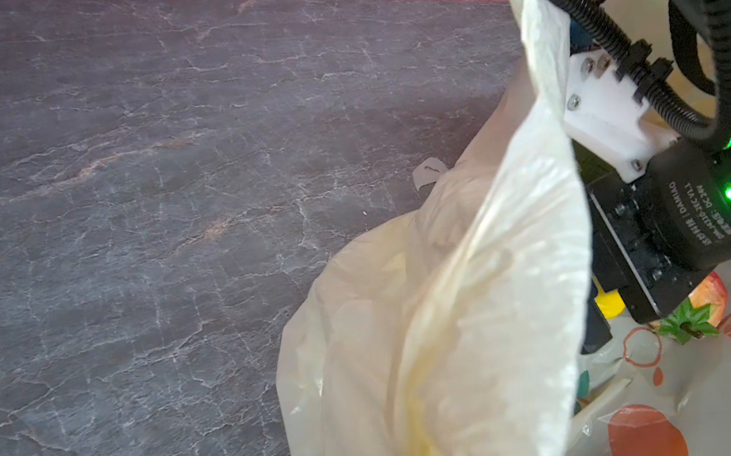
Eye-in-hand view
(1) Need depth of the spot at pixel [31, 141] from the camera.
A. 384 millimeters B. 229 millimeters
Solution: A. 384 millimeters
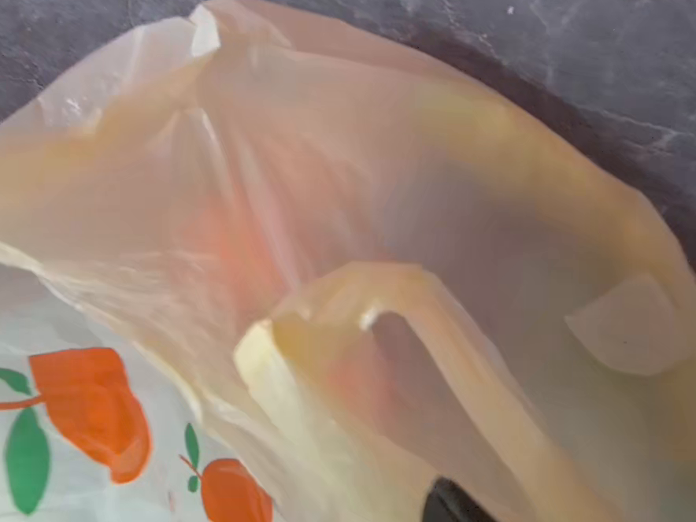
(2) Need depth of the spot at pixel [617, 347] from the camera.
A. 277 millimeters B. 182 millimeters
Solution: A. 277 millimeters
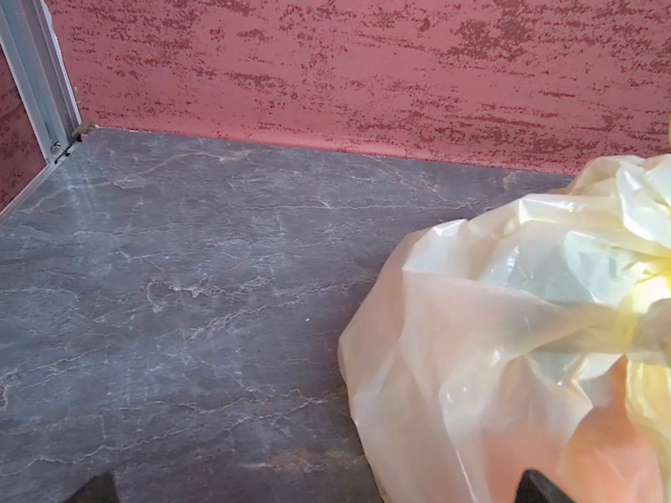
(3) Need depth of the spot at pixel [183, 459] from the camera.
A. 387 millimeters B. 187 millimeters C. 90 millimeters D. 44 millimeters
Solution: B. 187 millimeters
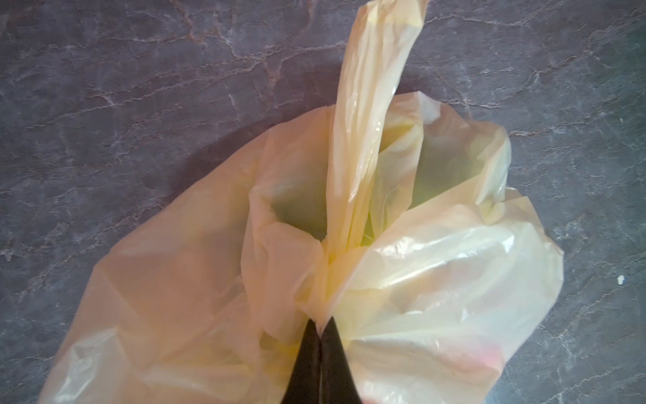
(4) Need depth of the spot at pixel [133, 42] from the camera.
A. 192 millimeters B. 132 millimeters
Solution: A. 192 millimeters
